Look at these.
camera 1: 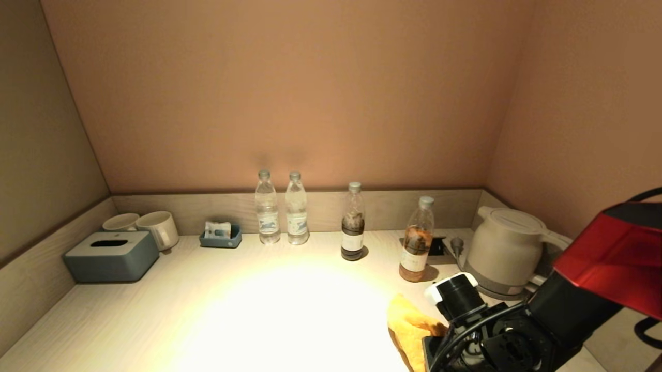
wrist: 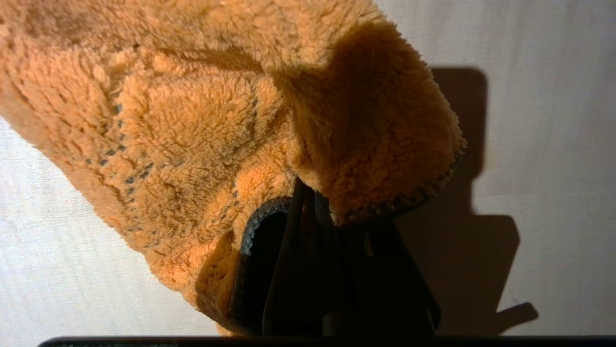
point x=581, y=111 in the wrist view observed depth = 12.2 centimeters
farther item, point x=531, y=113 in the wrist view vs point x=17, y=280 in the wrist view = point x=17, y=280 in the wrist view
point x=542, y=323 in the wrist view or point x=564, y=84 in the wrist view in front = point x=564, y=84 in the wrist view
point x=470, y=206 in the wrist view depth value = 13.6 centimeters
